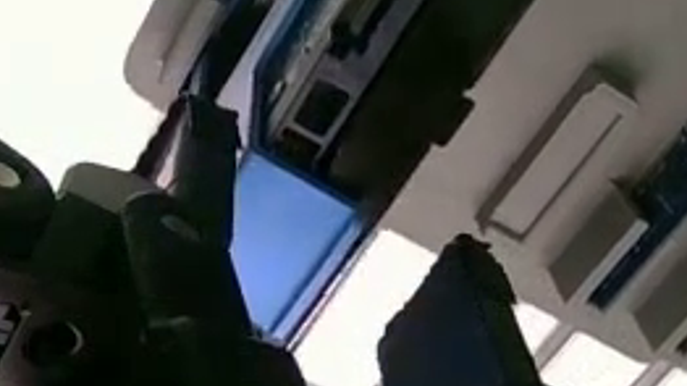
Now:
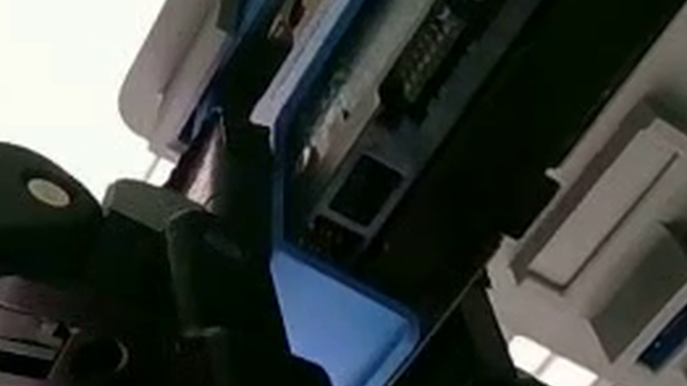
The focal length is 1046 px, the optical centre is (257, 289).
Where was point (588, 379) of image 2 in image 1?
[550, 324]
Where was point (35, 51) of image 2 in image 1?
[49, 23]
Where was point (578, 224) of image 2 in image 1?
[533, 179]
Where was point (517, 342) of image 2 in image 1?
hidden
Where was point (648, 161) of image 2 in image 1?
[594, 121]
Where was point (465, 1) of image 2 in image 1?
out of view
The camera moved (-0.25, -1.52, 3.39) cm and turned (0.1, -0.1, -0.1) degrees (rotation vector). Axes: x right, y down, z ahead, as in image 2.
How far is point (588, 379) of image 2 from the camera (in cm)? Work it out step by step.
In image 1: (550, 324)
Lens distortion: small
Corrected for the turn = (550, 324) rotated by (-0.1, 0.1, 0.1) degrees = (552, 326)
Parallax in y = 326 - 379 = -53 px
Pixels from centre = 326 - 289 = 37 px
Depth = (focal length × move down - pixels from centre × move ahead) / parallax = (1046 × (-1.52) - 37 × 3.39) / (-53) = (-1589.92 - 125.43) / (-53) = -1715.35 / (-53) = 32.4 cm
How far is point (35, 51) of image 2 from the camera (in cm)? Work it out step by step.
In image 1: (49, 23)
Lens distortion: small
Corrected for the turn = (49, 23) rotated by (-0.1, 0.1, 0.1) degrees = (51, 25)
Parallax in y = 25 - 51 = -26 px
Pixels from centre = 25 - 289 = -264 px
Depth = (focal length × move down - pixels from centre × move ahead) / parallax = (1046 × (-1.52) - (-264) × 3.39) / (-26) = (-1589.92 - (-894.96)) / (-26) = -694.96 / (-26) = 26.7 cm
